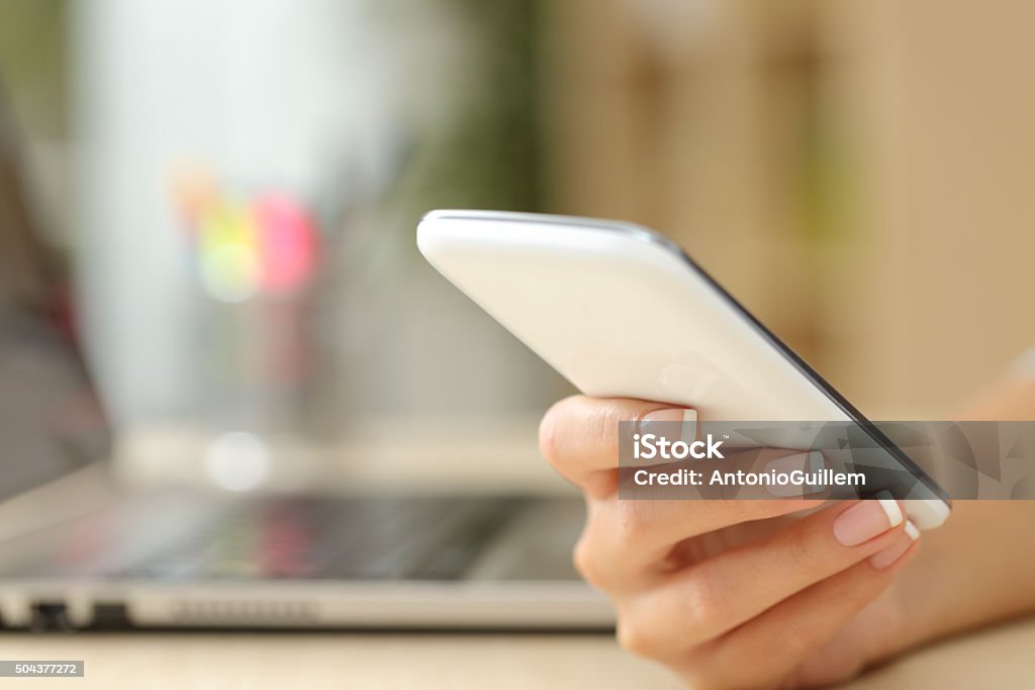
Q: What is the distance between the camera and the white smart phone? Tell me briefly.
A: Depth: 34.2 centimetres.
